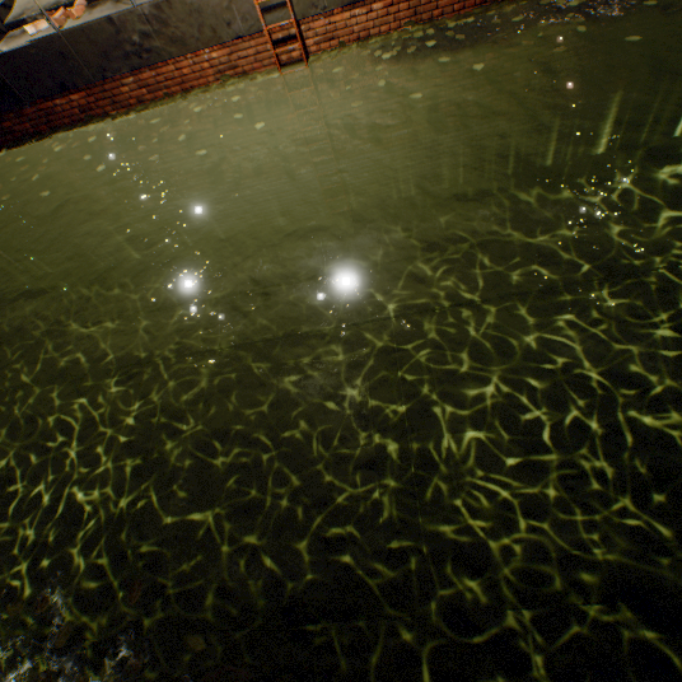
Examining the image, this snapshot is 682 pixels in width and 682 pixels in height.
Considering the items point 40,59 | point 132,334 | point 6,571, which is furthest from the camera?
point 132,334

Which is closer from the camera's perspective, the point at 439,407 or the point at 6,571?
the point at 439,407

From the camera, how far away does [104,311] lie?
991 cm

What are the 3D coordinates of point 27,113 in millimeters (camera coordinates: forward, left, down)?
(6905, 5199, -3774)

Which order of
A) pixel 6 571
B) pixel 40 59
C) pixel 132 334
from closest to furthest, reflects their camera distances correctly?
pixel 40 59 < pixel 6 571 < pixel 132 334

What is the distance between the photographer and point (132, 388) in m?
9.06

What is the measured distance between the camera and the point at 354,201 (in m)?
8.66

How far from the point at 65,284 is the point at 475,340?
971cm

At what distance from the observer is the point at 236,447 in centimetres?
786

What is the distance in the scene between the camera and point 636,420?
20.7 ft

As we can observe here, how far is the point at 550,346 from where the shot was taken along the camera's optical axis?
728 cm

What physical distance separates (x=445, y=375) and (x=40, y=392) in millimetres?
9148

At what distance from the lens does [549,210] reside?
809 centimetres

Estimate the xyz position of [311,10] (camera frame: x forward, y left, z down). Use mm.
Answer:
(5763, 417, -4694)

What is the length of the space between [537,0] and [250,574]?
31.8ft

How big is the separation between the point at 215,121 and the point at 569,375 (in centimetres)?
757

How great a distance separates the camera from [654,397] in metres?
6.40

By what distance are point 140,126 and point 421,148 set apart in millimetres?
5042

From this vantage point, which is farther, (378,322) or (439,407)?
(378,322)

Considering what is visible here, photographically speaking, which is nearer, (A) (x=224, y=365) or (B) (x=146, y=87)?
(B) (x=146, y=87)

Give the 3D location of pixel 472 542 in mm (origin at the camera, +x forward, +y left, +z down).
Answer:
(5983, -1955, 2980)

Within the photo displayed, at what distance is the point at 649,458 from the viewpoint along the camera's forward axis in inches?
237

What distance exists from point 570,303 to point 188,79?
24.9ft
